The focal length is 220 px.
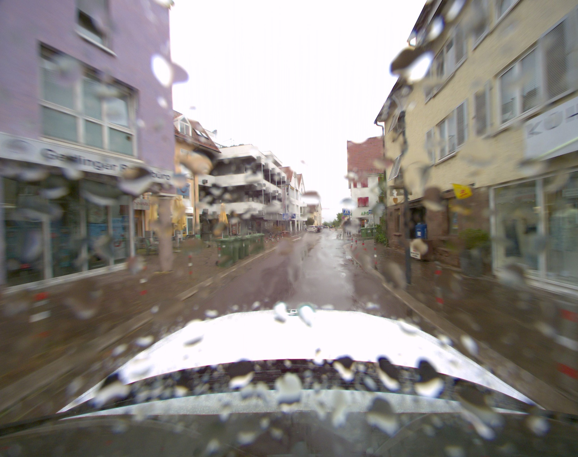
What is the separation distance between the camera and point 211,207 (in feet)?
89.2

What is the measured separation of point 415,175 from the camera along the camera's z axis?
9.94 meters

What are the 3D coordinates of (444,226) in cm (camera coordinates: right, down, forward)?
(559, -4, 799)

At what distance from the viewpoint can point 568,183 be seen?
5.71 meters

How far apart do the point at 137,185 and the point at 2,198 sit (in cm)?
264

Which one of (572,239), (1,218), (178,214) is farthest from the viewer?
(178,214)

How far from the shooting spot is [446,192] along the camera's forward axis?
7.67 m

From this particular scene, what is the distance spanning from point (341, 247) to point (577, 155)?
12.6 meters

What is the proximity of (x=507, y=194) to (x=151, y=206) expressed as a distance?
19028mm

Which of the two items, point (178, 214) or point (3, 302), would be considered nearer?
point (3, 302)

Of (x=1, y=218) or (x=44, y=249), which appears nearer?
(x=1, y=218)

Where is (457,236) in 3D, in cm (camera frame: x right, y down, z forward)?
(450, 24, 593)

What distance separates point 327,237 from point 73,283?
2542 cm

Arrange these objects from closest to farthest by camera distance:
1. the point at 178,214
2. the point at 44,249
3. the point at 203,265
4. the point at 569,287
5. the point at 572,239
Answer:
1. the point at 569,287
2. the point at 572,239
3. the point at 44,249
4. the point at 203,265
5. the point at 178,214

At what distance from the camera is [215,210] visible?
27826 millimetres

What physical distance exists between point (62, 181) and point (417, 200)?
13245 mm

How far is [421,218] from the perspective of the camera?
35.1 ft

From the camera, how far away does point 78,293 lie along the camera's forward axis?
4954 millimetres

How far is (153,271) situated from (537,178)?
35.1ft

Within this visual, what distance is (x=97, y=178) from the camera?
19.8 ft

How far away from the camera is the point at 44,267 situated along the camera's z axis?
5744mm

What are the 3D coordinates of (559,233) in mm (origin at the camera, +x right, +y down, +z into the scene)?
(5650, 139, 4589)
